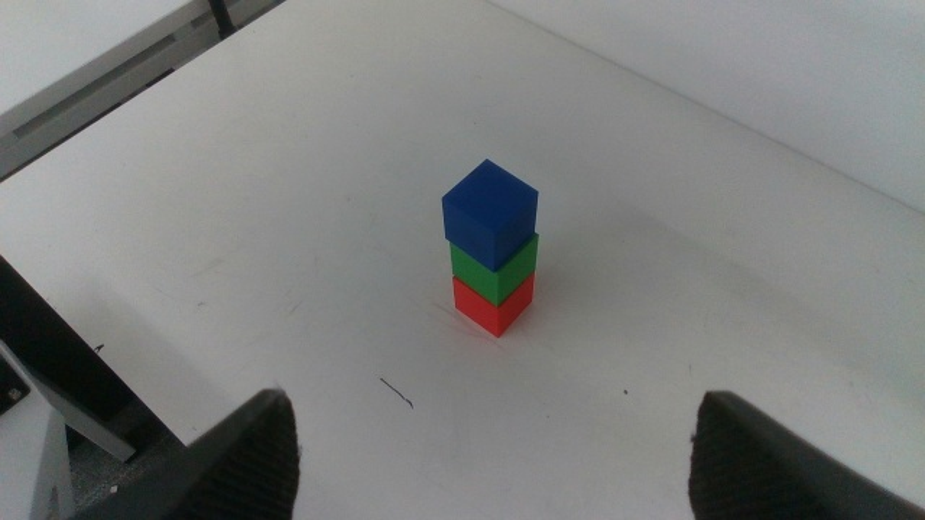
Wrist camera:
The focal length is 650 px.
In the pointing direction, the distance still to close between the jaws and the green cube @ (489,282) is 0.350 m.
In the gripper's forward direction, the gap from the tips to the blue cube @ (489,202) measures 0.326 m.
